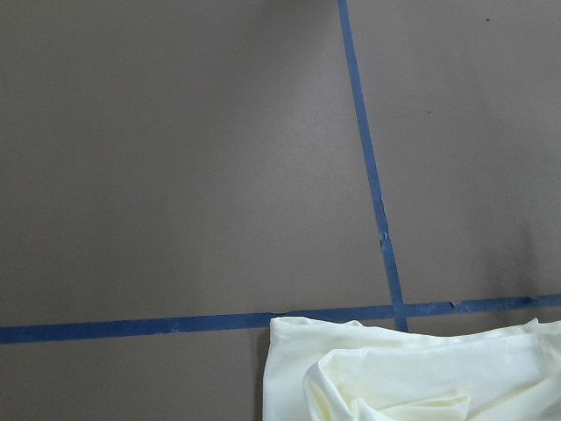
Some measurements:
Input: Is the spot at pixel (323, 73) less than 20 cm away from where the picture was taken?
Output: Nope.
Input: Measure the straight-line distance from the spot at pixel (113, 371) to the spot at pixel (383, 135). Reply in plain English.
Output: That's roughly 28.6 cm.
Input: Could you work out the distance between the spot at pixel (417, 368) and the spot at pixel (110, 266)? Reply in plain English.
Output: 22.8 cm or so.
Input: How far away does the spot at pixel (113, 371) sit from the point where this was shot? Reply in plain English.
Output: The depth is 25.1 cm.
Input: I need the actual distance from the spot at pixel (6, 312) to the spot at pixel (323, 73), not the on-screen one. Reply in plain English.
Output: roughly 31.2 cm
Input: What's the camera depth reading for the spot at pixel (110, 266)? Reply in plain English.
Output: Roughly 27.4 cm from the viewpoint.
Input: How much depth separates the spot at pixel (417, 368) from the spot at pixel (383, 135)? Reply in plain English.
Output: It's 7.9 cm deeper.
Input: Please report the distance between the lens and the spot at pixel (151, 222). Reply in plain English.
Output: Looks like 29.0 cm.
